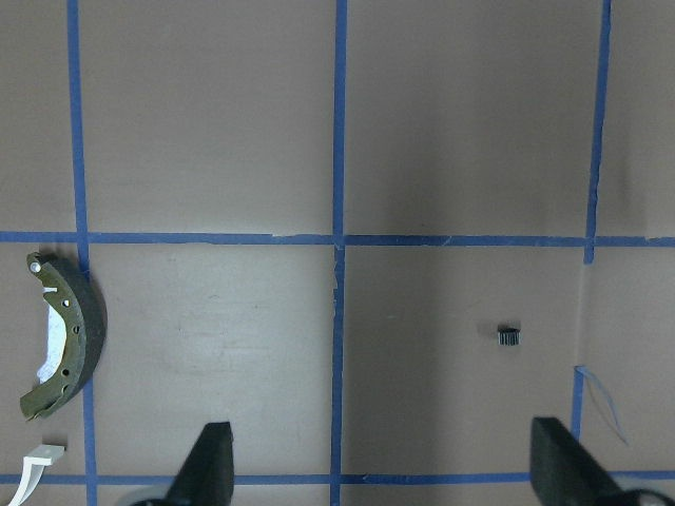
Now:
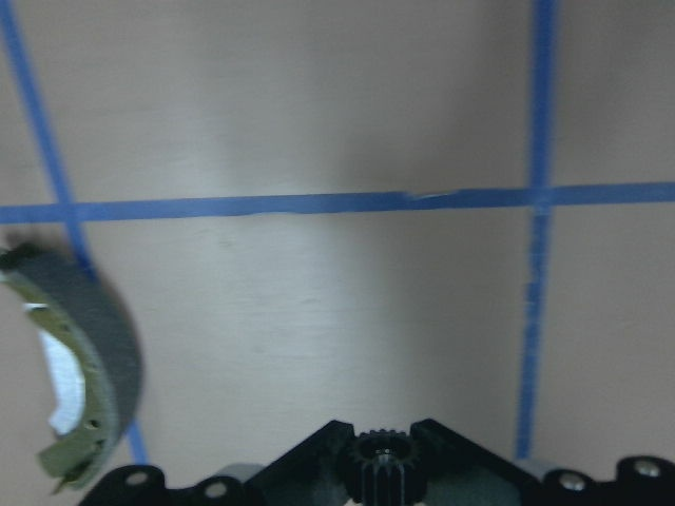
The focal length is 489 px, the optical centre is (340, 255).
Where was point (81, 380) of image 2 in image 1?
[64, 340]
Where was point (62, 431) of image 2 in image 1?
[43, 380]
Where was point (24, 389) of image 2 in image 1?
[26, 352]
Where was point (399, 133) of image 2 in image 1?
[264, 203]
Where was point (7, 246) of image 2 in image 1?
[41, 253]
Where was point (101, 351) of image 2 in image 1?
[85, 317]
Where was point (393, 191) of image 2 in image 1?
[262, 233]
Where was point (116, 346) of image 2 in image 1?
[94, 318]
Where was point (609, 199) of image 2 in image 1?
[373, 243]
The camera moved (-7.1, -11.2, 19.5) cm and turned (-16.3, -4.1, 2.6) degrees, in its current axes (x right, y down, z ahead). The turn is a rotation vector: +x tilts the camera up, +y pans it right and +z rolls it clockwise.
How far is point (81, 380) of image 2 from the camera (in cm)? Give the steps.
Same point in image 1: (64, 340)
Lens distortion: small
Corrected for the turn = (64, 340) rotated by (16.3, 4.1, -2.6) degrees = (112, 210)
Shift in y = 210 − 380 = -170 px
Pixels from centre = 210 − 255 = -45 px
Depth = (focal length × move down − pixels from centre × move ahead) ÷ shift = (489 × (-11.2) − (-45) × 19.5) ÷ (-170) = (-5476.8 − (-877.5)) ÷ (-170) = -4599.3 ÷ (-170) = 27.1 cm
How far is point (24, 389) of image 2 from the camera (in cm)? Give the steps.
Same point in image 1: (26, 352)
Lens distortion: small
Corrected for the turn = (26, 352) rotated by (16.3, 4.1, -2.6) degrees = (80, 223)
Shift in y = 223 − 389 = -166 px
Pixels from centre = 223 − 255 = -32 px
Depth = (focal length × move down − pixels from centre × move ahead) ÷ shift = (489 × (-11.2) − (-32) × 19.5) ÷ (-166) = (-5476.8 − (-624)) ÷ (-166) = -4852.8 ÷ (-166) = 29.2 cm
